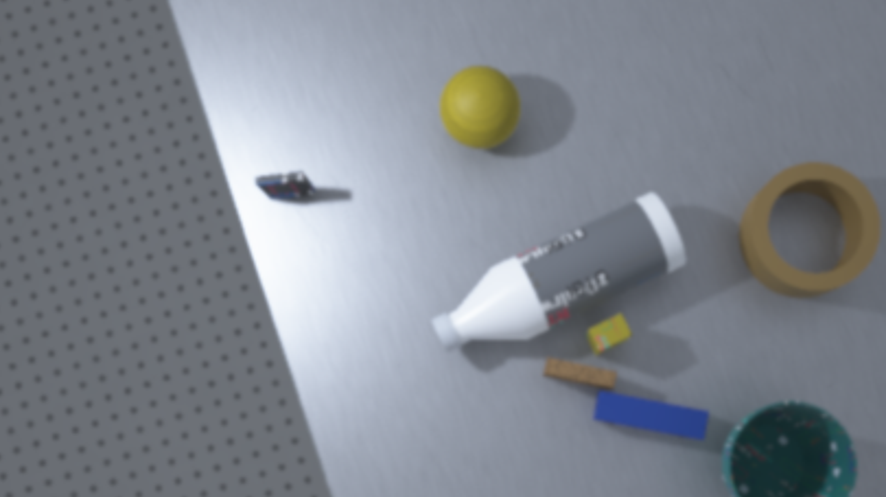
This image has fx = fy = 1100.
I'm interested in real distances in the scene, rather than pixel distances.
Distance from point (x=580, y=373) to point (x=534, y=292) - 3 inches
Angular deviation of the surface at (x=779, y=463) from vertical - 90°
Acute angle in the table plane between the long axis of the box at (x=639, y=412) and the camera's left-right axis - 11°
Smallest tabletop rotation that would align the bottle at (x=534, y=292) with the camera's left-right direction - 25°
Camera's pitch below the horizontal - 79°
